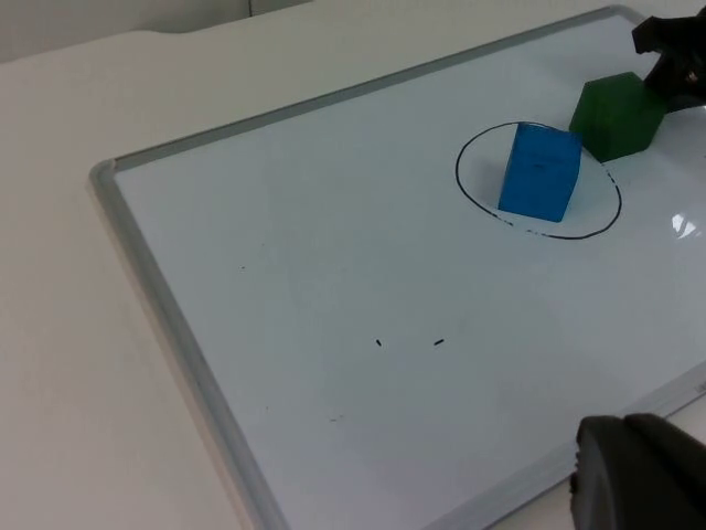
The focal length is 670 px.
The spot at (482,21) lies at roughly 73.0 centimeters from the camera.
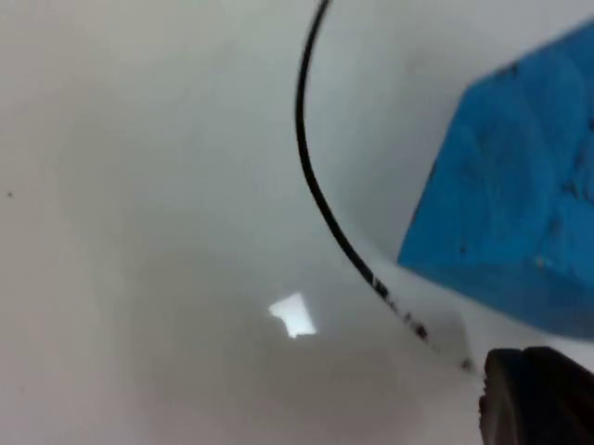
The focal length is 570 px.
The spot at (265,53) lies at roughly 13.7 centimeters from the camera.
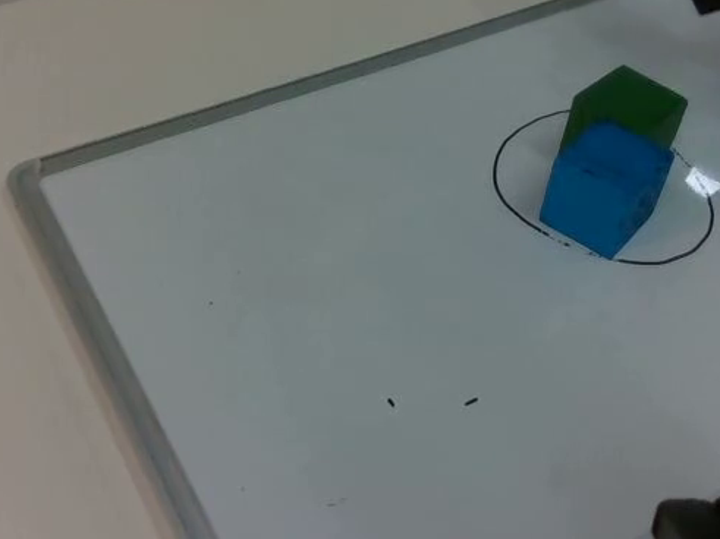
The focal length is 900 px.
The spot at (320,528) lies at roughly 40.2 centimeters from the camera.
